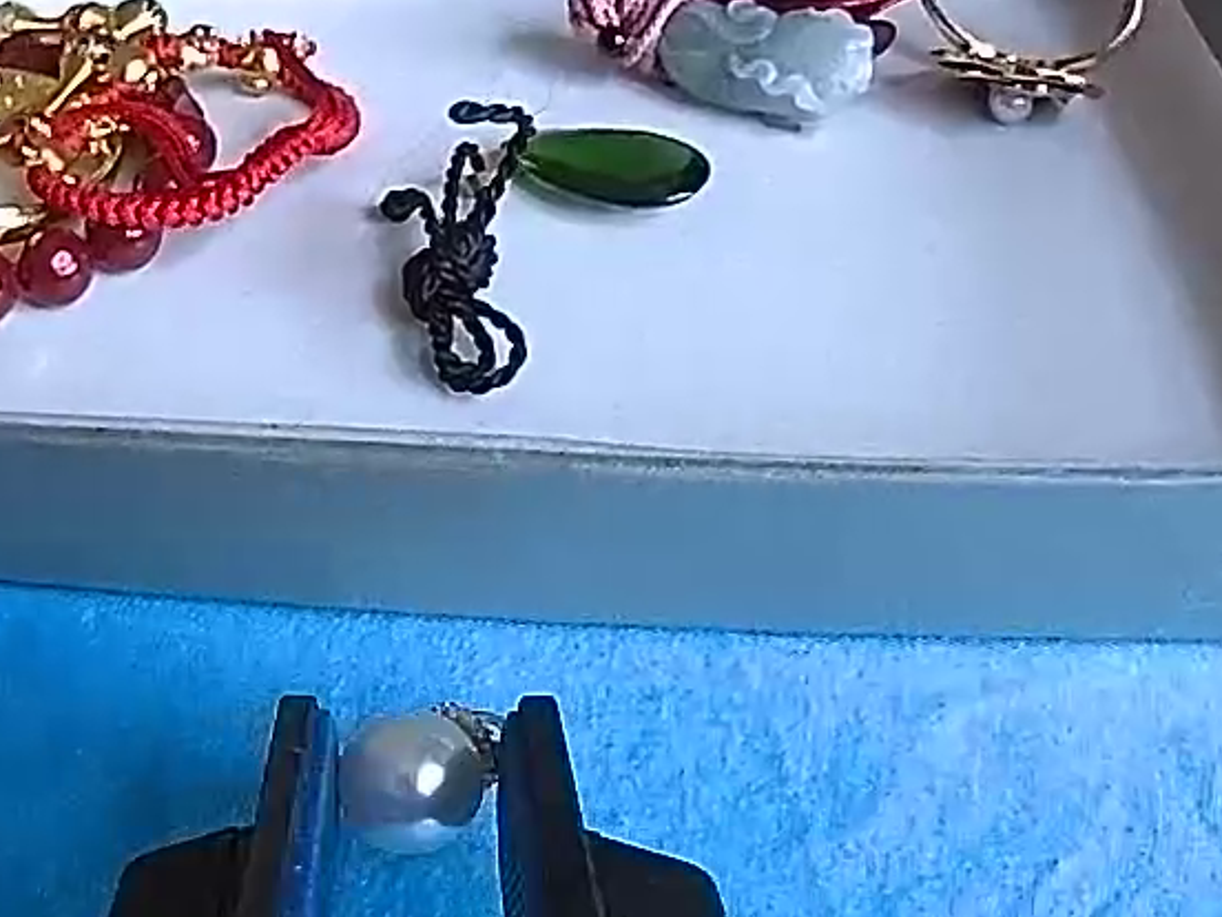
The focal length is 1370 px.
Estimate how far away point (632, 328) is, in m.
0.192
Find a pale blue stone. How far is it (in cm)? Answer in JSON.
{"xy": [775, 63], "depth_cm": 21.8}
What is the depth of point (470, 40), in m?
0.250
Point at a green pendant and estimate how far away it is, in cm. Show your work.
Position in the image: (578, 162)
Edges: (519, 169), (709, 169)
Size in the image = 709 - 519 = 190 px
True size ≈ 3.0 cm
Depth = focal length * true size / size in the image = 1370 * 3.0 / 190 = 21.6 cm
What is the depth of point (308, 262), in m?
0.208
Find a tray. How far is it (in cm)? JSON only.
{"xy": [1145, 362], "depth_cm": 17.9}
